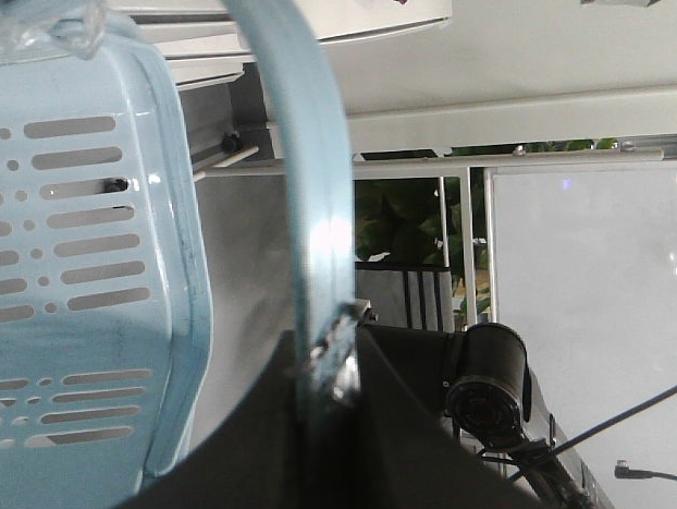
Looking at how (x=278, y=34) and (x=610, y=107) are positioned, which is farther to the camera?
(x=610, y=107)

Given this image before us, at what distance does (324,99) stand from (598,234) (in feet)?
3.33

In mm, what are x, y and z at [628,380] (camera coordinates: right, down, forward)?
(560, 243, 1070)

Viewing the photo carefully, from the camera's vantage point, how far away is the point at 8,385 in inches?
11.60

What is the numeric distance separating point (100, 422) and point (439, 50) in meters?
0.99

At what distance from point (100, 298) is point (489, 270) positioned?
0.91 m

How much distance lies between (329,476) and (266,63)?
2.56 inches

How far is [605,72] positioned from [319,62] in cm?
111.7

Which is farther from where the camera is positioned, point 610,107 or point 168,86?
point 610,107

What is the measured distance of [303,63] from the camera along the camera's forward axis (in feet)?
0.28

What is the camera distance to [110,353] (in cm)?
29.1

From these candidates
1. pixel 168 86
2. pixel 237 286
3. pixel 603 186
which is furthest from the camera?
pixel 237 286

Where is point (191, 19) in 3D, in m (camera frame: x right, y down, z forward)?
(-0.104, -0.165, 0.369)

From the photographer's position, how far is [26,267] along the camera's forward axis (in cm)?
29.8

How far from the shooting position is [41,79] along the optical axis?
263 millimetres

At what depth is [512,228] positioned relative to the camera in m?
1.03

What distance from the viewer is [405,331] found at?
48.5 centimetres

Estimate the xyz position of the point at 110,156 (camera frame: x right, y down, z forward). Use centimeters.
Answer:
(-11.8, -5.1, 27.3)

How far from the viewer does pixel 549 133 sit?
1094mm

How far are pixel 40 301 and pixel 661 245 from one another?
98.8 cm

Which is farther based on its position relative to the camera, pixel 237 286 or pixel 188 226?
pixel 237 286

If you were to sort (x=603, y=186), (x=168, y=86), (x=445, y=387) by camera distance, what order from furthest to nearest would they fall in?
(x=603, y=186)
(x=445, y=387)
(x=168, y=86)

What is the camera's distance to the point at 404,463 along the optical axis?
0.07 m
